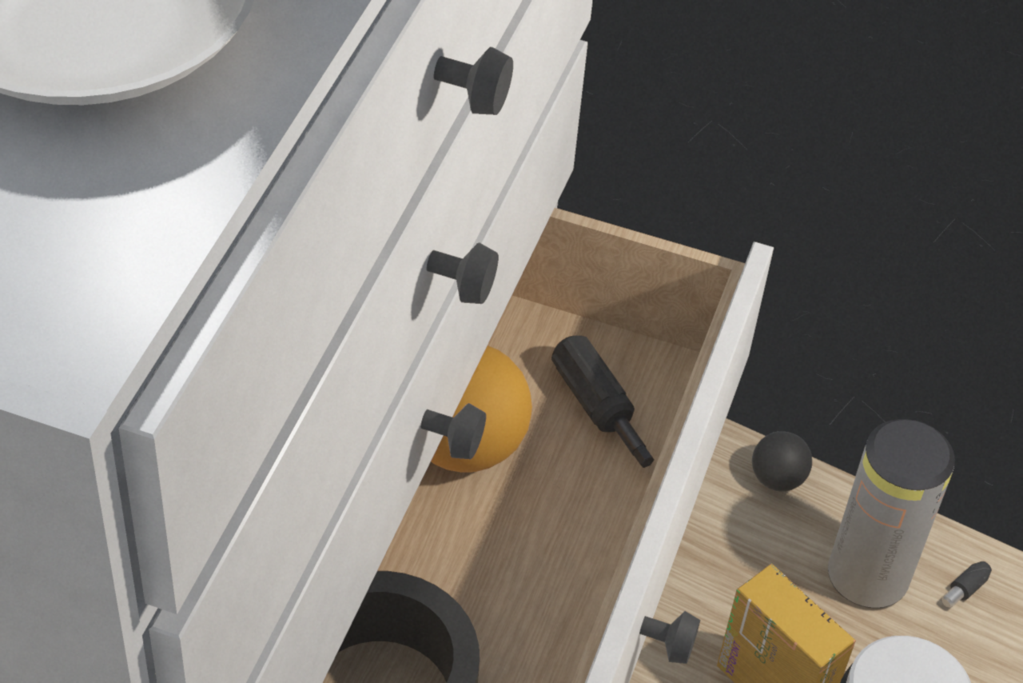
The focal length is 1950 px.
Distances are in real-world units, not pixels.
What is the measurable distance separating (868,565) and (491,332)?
0.311 m

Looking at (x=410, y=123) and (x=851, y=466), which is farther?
(x=851, y=466)

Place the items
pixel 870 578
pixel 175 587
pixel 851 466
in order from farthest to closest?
pixel 851 466 → pixel 870 578 → pixel 175 587

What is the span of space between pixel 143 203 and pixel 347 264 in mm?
119

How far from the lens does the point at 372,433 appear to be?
0.858 meters

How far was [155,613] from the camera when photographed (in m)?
0.704

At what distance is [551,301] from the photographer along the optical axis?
1.219m

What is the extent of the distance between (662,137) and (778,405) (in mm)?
487

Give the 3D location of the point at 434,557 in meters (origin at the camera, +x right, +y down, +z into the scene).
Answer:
(-0.043, 0.121, 1.094)

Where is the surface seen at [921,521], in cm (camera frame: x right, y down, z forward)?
(24.7, 10.8, 117.0)

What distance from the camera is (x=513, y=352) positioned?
3.928 ft

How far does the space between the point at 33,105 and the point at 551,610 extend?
50.5 cm

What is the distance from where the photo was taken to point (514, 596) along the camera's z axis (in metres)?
1.080

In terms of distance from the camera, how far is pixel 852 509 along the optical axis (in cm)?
119.2

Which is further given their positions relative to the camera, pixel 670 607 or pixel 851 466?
pixel 851 466

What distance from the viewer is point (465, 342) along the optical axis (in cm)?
99.5

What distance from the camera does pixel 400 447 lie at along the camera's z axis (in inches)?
36.23
